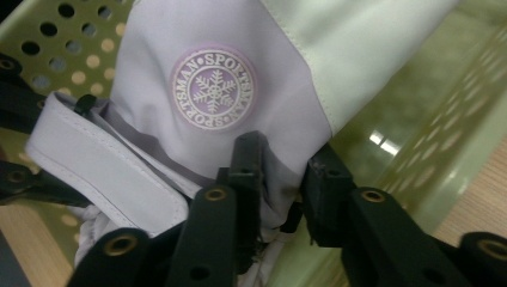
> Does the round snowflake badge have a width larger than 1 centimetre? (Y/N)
Y
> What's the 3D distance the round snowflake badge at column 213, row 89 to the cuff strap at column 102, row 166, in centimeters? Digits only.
4.6
